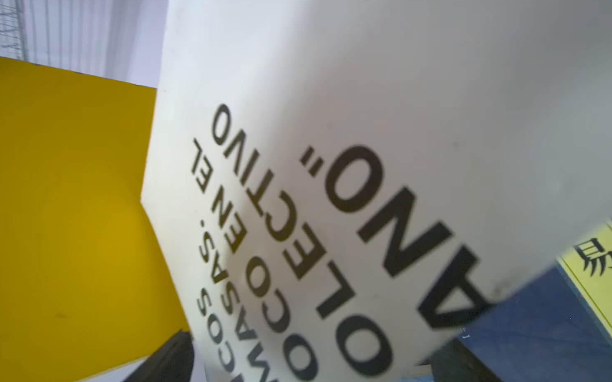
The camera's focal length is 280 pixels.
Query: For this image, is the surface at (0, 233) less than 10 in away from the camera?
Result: yep
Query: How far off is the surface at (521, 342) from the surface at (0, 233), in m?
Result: 0.292 m
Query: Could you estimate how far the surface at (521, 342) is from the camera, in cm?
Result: 16.6 cm
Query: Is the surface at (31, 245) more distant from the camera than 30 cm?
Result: nope
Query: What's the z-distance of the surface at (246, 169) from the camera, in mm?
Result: 94 mm
